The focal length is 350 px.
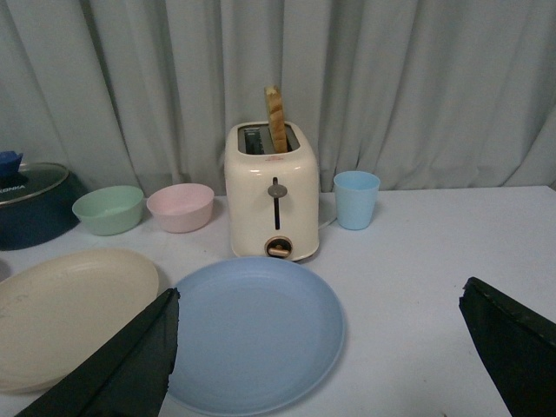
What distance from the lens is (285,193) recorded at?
1.430 ft

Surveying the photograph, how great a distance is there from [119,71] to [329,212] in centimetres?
43.6

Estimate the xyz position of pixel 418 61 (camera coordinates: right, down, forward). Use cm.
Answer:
(23.4, -25.4, 57.6)

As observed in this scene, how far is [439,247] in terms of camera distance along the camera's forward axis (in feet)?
1.808

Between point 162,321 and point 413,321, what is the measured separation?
0.398 meters

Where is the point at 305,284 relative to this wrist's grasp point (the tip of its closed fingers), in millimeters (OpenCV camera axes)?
(28, 73, 359)

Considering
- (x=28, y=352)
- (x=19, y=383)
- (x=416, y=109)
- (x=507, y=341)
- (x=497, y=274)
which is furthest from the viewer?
(x=416, y=109)

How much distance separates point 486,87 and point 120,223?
680mm

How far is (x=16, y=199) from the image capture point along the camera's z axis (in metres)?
0.529

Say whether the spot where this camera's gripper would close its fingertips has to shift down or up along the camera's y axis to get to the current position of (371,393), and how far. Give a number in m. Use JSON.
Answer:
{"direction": "down", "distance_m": 0.158}

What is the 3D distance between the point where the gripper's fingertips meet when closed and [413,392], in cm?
31.6

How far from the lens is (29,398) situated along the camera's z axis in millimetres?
343

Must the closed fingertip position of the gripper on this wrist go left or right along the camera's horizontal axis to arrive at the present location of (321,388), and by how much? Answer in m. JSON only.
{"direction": "right", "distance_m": 0.036}

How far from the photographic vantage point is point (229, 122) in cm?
61.1

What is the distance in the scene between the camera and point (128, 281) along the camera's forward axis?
1.594 feet

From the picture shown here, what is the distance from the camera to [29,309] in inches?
17.51

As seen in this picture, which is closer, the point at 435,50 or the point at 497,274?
the point at 497,274

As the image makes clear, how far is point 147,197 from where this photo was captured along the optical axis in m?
0.705

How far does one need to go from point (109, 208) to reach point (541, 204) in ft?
2.708

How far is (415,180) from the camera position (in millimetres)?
713

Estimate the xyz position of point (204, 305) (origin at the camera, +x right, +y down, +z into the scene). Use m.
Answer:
(-0.095, 0.119, 0.443)

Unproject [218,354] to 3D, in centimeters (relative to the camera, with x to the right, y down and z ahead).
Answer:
(-6.6, 15.7, 38.0)

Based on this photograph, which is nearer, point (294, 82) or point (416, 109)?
point (294, 82)

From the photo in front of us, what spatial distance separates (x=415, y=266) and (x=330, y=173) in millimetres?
257

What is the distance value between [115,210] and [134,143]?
0.440 ft

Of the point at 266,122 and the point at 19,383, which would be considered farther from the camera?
the point at 266,122

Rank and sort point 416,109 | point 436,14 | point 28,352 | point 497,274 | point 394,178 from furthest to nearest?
point 394,178 → point 416,109 → point 436,14 → point 497,274 → point 28,352
